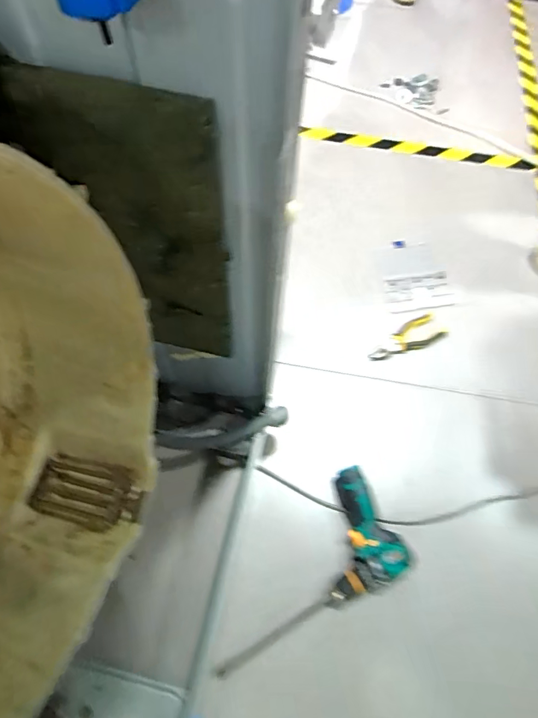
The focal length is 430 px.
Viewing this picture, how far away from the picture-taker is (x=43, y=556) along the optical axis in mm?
577

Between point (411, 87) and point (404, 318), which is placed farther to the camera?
point (411, 87)

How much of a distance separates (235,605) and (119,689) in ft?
0.702

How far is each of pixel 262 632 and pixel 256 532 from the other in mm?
162

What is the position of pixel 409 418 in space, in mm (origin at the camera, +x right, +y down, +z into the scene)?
(308, 131, 938)

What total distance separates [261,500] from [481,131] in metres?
1.368

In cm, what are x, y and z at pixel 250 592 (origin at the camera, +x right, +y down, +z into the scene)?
(-3.3, 42.3, 77.5)

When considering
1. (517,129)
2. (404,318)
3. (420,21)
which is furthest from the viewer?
(420,21)

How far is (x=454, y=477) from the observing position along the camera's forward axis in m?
0.884

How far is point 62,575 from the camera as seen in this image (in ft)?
1.842

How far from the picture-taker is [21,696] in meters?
0.452

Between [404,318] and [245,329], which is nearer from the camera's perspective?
[245,329]

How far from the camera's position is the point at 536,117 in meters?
1.403

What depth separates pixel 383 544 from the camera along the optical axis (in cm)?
75.8

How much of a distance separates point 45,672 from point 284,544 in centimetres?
42.7

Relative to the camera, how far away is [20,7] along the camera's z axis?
0.296m

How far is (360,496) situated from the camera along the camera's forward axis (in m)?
0.807

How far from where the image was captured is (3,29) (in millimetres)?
306

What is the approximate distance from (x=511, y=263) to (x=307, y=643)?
1018 mm

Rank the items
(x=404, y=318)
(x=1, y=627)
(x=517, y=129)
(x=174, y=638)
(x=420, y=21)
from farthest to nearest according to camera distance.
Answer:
(x=420, y=21) > (x=517, y=129) > (x=404, y=318) > (x=174, y=638) > (x=1, y=627)

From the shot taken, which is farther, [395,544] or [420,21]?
[420,21]

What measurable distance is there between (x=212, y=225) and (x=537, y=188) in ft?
4.038

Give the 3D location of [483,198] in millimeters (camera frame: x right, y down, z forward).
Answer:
(633, -472, 1265)
